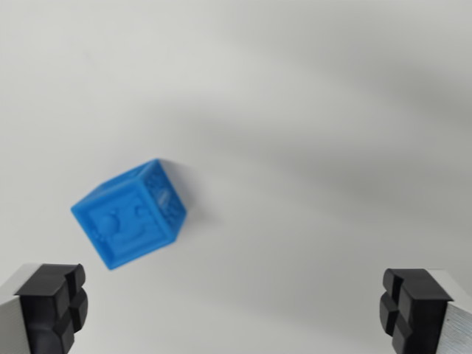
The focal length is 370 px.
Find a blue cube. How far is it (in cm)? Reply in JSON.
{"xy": [131, 217], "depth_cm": 26.1}
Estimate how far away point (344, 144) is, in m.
0.29
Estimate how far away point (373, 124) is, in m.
0.29
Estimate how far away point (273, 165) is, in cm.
30.1
